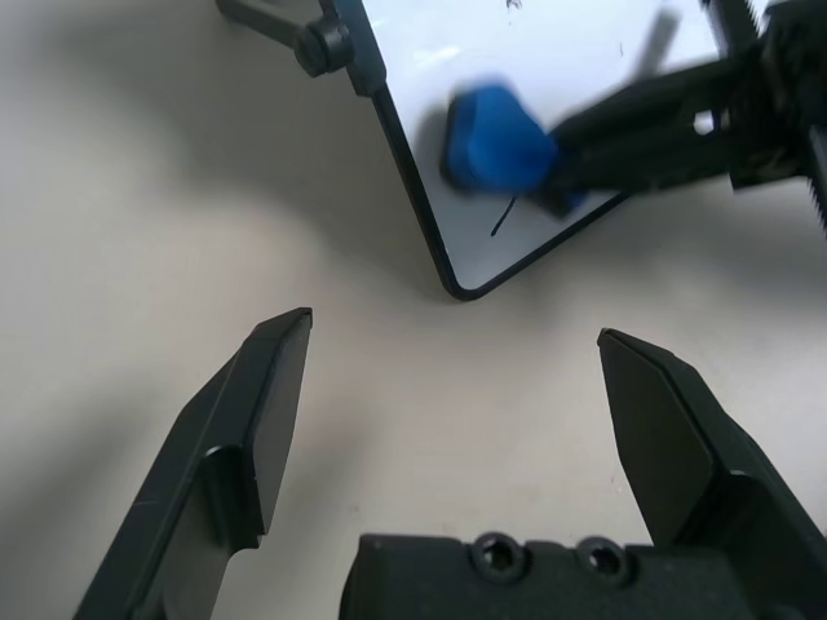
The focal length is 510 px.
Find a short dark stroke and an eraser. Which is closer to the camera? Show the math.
Short dark stroke: at (503, 221), depth ≈ 19.9 cm
Eraser: at (498, 140), depth ≈ 17.7 cm
Compare the depths: 17.7 < 19.9
Answer: eraser
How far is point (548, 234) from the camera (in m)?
0.21
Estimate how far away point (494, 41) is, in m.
0.17
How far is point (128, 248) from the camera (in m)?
0.20
